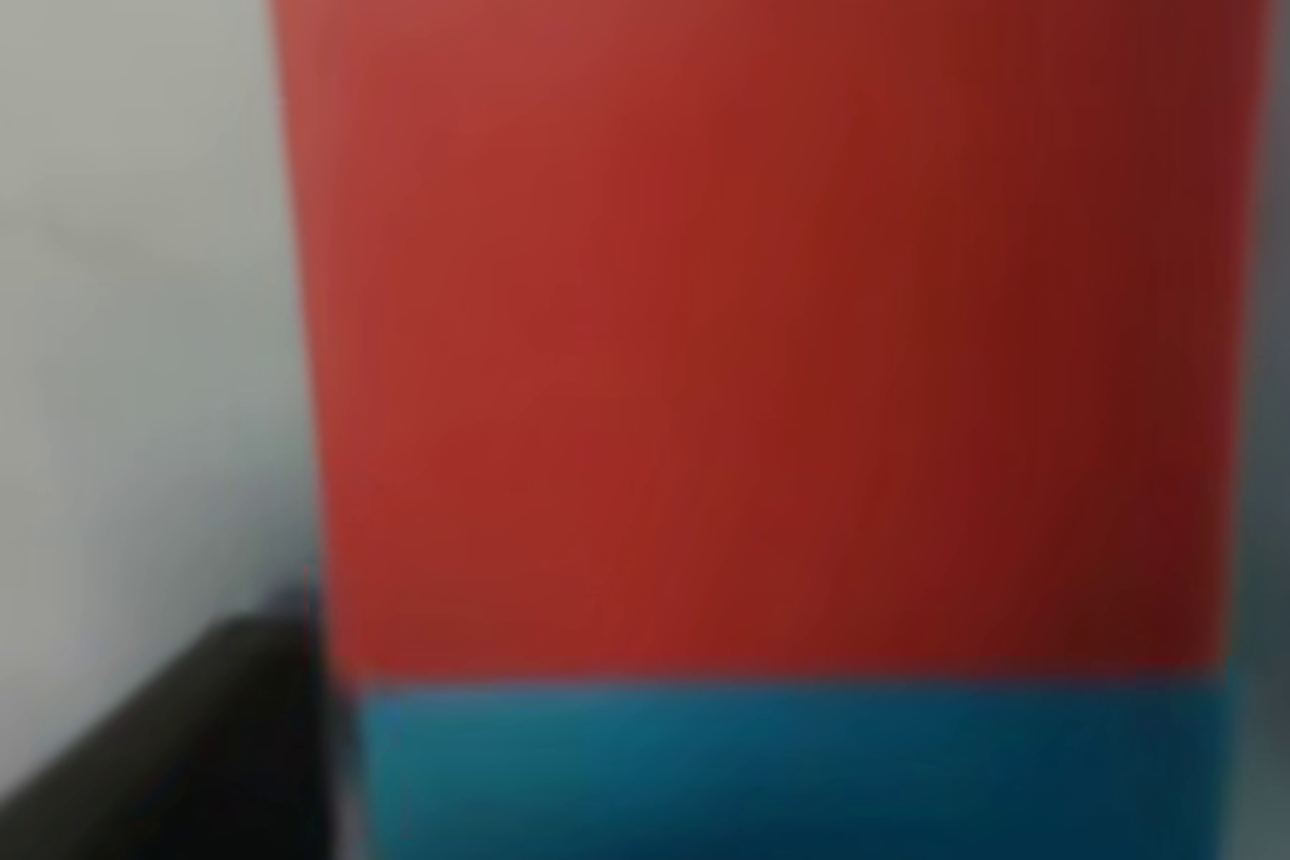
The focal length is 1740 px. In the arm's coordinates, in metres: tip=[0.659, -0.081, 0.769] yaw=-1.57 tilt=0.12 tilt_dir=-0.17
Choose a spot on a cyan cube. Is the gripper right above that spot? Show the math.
Cyan cube: at (784, 804)
Where the gripper would land: (810, 680)
Offset right in the picture ≈ -0.003 m
Offset up in the picture ≈ 0.008 m (measured parallel to the ground, though from here the point appears below the landing spot)
Picture right, in the arm's axes = (cos(yaw), sin(yaw)) = (cos(-1.57), sin(-1.57)) = (0.001, -1.000)
Picture up, in the arm's axes = (-sin(yaw), cos(yaw)) = (1.000, 0.001)
Move = offset right × picture right + offset up × picture up = -0.003 × (0.001, -1.000) + 0.008 × (1.000, 0.001) = (0.008, 0.003) m
Target = tip + move = (0.659, -0.081) + (0.008, 0.003) = (0.667, -0.078) m
Length of the move = √(0.008² + 0.003²) = 0.009 m
Lined up (within 0.02 m)? 0.009 < 0.02, so yes
